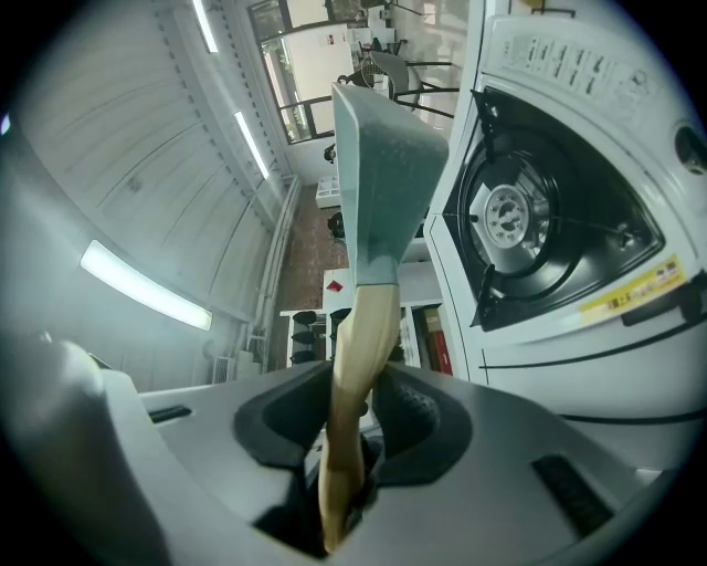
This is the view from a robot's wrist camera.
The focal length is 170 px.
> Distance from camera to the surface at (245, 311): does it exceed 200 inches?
no
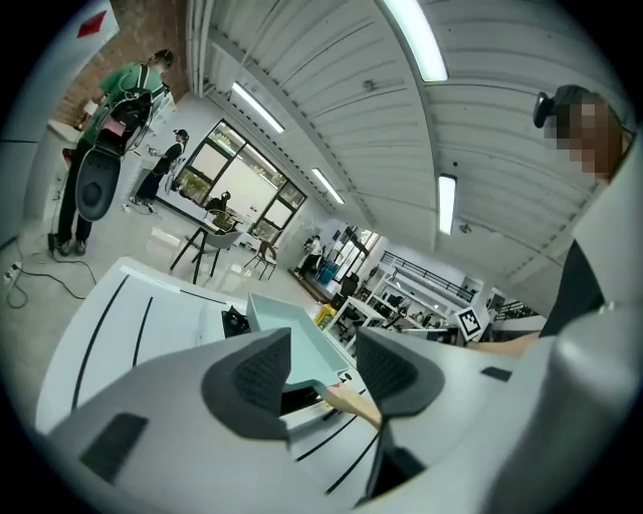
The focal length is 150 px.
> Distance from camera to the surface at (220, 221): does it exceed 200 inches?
no
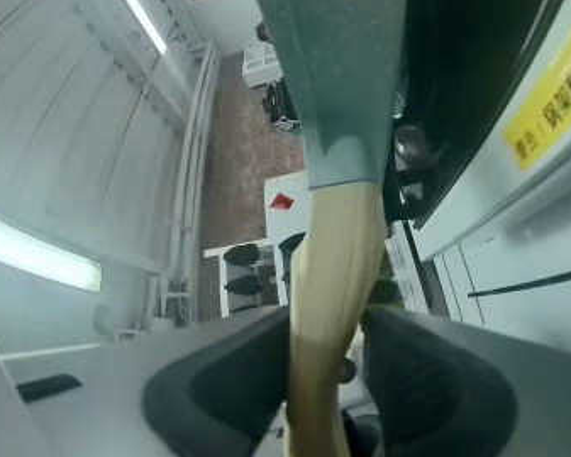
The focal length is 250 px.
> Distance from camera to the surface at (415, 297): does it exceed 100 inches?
no
